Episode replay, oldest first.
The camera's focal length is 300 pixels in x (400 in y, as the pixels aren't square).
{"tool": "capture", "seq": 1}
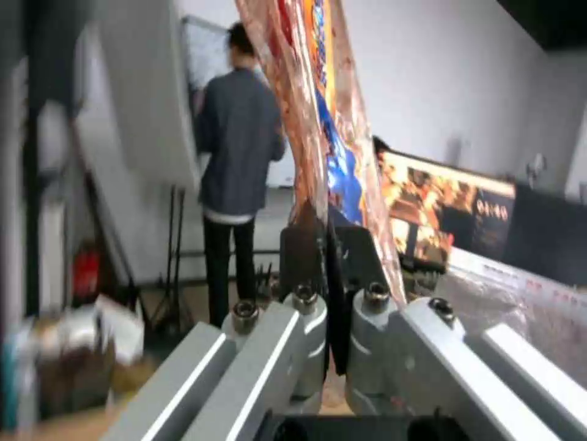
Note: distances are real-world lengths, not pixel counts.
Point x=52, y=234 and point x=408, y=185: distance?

1.70 m

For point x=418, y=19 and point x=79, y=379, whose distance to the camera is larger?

point x=418, y=19

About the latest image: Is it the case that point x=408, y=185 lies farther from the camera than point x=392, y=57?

no

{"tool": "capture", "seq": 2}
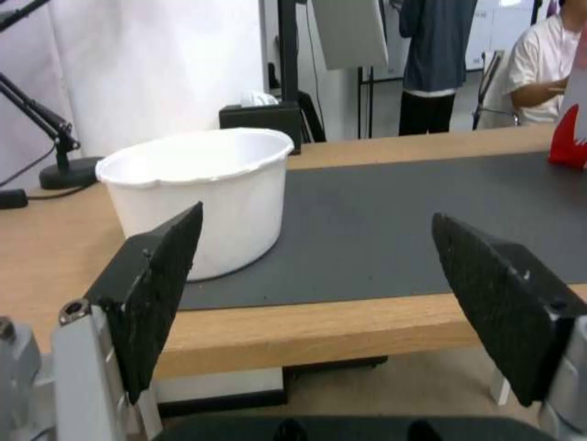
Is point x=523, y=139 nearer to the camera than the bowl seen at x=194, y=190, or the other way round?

the bowl seen at x=194, y=190

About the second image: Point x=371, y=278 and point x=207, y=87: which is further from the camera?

point x=207, y=87

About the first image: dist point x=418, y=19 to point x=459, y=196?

2.91 m

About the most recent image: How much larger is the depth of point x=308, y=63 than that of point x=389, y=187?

2.29 m

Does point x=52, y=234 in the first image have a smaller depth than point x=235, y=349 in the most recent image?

no

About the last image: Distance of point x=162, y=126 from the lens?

0.86 m

